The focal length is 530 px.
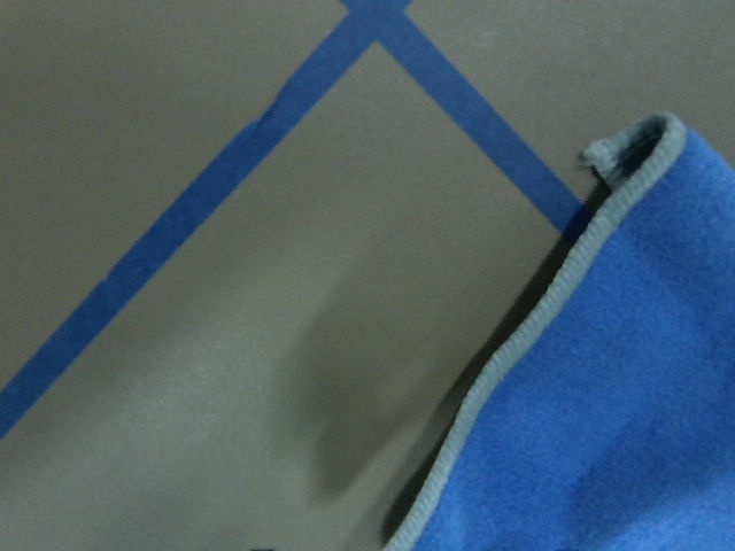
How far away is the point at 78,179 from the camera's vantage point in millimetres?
154

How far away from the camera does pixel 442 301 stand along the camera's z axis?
161 millimetres

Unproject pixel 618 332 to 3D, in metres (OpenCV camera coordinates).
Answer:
(0.071, 0.017, 0.151)

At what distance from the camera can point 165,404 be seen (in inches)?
6.62

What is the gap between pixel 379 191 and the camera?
0.154m

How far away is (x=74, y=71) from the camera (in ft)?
0.485

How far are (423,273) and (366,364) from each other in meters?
0.033

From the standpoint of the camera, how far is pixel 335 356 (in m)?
0.165

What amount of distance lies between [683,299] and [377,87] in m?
0.105

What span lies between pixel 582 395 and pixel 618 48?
0.098 m

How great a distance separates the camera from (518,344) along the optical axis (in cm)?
15.0

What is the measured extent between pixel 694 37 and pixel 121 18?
0.517ft

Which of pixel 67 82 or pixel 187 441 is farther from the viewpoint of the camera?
pixel 187 441

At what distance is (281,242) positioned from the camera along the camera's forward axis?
15.8 cm

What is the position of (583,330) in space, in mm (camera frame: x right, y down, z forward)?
(61, 16, 150)

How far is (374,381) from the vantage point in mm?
166

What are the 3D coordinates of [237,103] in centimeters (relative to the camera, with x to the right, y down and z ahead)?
(-3.7, -4.8, 15.0)

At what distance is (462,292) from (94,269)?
0.363ft

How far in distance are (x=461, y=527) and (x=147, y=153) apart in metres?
0.142
